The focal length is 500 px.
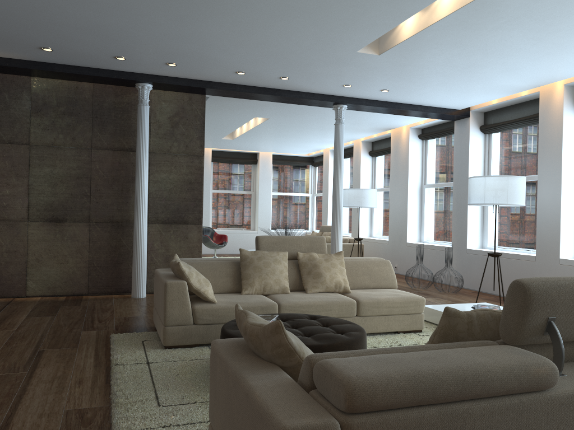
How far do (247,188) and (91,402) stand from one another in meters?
12.0

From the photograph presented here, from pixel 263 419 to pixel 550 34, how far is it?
493cm

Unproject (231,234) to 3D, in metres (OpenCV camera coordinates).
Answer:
(-1.61, 0.57, 14.36)

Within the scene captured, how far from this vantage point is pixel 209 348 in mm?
4203

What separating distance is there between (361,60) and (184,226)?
3370 millimetres

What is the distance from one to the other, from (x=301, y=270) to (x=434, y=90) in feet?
12.0

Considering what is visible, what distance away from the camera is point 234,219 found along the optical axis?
14.7 meters

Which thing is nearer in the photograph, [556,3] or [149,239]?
[556,3]

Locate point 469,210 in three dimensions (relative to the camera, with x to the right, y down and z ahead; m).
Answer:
(3.07, -0.08, 8.37)

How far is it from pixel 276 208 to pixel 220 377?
13159 millimetres

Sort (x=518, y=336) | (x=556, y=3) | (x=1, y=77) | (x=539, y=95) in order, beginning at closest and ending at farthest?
(x=518, y=336) → (x=556, y=3) → (x=1, y=77) → (x=539, y=95)

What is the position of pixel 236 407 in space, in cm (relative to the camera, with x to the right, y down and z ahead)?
(-18, 69, 177)

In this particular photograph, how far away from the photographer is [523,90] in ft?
23.0

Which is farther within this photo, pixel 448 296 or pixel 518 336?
pixel 448 296

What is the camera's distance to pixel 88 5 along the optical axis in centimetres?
445

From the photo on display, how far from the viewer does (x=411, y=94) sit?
24.2ft

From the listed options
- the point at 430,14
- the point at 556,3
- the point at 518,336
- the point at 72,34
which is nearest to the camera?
the point at 518,336

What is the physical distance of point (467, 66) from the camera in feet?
19.5

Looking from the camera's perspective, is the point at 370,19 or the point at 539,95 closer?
the point at 370,19

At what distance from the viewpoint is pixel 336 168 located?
771 cm

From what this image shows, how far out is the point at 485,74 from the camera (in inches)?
246

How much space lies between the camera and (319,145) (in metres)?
12.8

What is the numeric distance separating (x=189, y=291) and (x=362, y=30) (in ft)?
9.99
